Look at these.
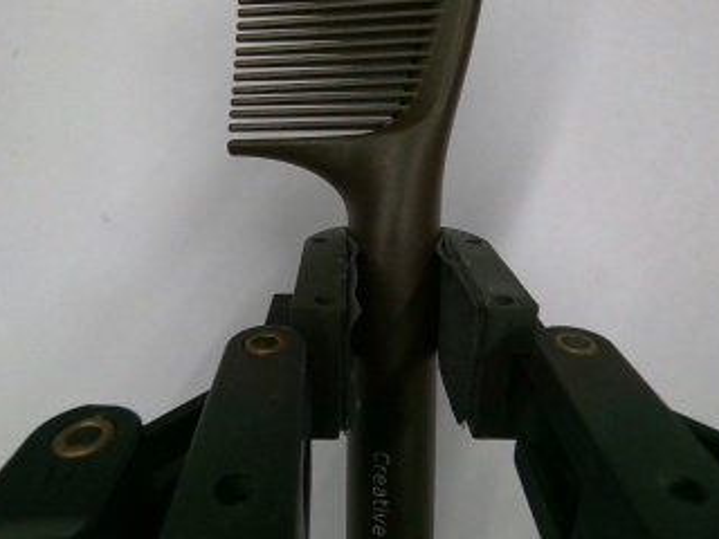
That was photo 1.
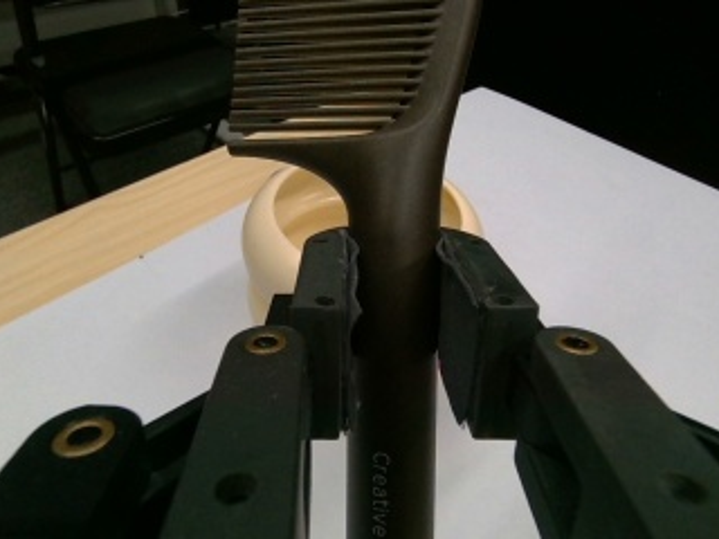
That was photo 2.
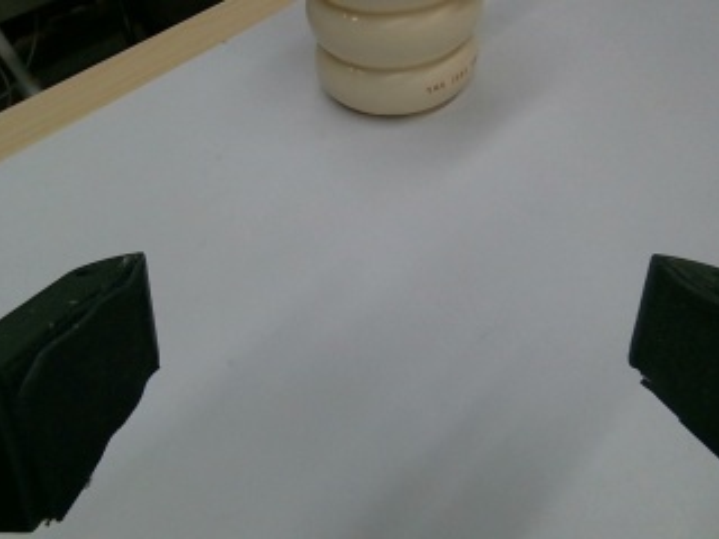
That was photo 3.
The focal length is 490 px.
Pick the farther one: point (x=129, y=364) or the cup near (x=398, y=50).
the cup near (x=398, y=50)
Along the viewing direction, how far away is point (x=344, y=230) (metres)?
0.254m
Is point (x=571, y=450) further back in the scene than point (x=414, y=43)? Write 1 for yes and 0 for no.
0
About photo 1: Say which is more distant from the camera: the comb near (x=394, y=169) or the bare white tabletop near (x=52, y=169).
the bare white tabletop
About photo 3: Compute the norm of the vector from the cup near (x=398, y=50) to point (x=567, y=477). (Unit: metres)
0.217m
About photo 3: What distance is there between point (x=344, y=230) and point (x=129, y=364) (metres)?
0.178m
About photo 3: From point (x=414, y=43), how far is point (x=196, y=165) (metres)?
0.143m
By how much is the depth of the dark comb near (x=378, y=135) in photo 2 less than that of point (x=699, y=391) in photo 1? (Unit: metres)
0.043m
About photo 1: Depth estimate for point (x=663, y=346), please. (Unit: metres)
0.138m
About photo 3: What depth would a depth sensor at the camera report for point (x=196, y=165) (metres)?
0.292m
